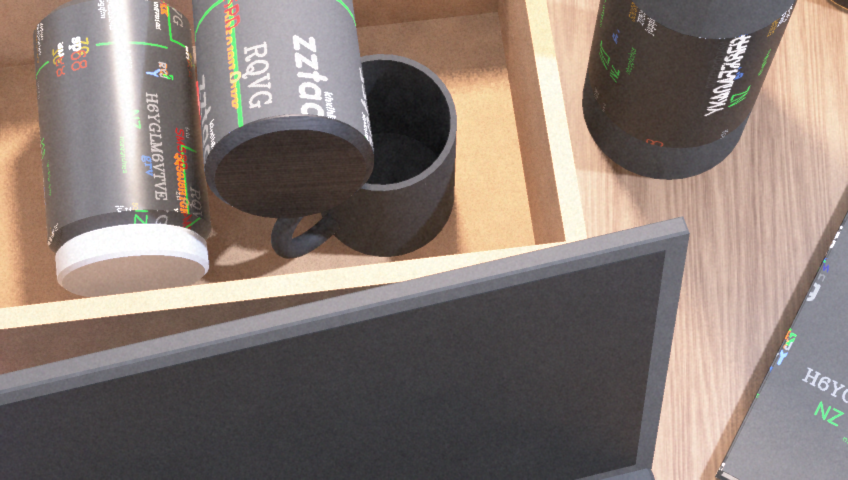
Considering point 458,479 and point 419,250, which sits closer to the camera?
point 458,479

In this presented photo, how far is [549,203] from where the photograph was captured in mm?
774

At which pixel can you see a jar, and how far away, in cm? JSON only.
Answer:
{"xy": [121, 147], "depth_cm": 76.3}

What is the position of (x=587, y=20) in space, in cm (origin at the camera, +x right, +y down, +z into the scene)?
(8.9, -12.0, 90.6)

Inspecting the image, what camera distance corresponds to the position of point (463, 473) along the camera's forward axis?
0.756 m

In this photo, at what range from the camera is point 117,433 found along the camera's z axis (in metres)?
0.647

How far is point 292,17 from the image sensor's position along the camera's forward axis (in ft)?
2.378

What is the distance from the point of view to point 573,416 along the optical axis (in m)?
0.734

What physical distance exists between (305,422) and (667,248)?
164 millimetres

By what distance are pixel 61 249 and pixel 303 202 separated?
118 millimetres

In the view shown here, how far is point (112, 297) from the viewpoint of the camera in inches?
28.40

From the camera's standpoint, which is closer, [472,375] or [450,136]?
[472,375]

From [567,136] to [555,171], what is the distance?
1.8cm

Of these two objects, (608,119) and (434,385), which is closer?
(434,385)

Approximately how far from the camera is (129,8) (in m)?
0.787

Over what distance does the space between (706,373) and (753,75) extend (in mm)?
154

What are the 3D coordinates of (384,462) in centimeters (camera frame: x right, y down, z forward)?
(-1.7, 9.7, 72.7)

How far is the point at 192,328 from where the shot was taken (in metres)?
0.747
